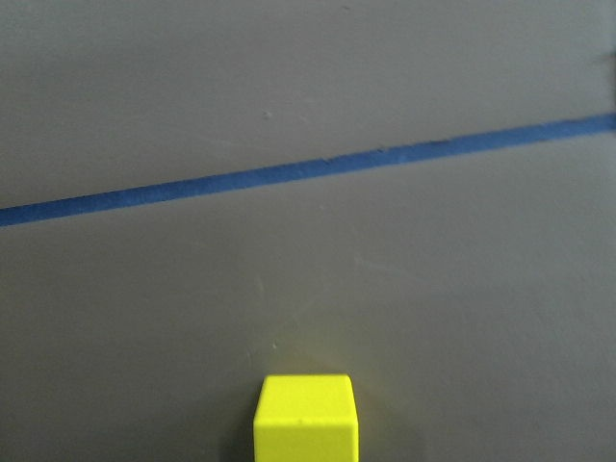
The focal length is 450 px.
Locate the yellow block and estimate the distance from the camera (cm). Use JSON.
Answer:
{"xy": [306, 417], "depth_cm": 21.7}

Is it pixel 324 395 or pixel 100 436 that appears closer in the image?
pixel 324 395

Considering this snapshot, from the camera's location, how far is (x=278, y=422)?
21.5 cm

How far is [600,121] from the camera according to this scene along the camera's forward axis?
0.248 meters

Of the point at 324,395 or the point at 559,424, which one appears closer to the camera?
the point at 324,395

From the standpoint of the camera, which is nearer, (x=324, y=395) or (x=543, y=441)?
(x=324, y=395)

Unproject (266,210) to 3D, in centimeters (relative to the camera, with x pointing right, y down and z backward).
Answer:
(-2.4, -1.3, -25.5)

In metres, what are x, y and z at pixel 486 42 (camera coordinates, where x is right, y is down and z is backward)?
(0.097, -0.104, -0.245)

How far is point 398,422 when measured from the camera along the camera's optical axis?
0.265m

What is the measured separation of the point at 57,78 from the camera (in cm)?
24.9

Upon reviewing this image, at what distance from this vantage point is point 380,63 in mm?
246

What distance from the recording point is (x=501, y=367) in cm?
26.2

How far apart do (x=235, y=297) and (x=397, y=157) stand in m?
0.123

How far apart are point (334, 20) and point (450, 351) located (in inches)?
7.81

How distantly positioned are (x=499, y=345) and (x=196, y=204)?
193 mm

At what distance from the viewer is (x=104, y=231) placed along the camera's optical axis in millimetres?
257

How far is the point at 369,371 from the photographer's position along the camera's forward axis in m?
0.263

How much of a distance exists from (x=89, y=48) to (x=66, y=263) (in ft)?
0.399
